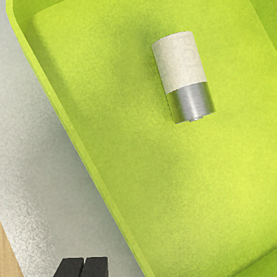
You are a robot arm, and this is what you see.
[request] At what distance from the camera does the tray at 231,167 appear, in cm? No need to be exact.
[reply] ~24 cm.
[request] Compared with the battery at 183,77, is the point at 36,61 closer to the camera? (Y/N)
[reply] Y.
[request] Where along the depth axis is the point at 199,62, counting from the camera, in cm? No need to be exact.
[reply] ~22 cm.
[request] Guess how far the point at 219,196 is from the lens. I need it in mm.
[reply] ~238 mm.
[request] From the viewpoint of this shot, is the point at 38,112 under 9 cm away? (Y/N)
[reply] N.
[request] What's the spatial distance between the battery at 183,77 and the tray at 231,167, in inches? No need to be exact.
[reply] ~3 in.
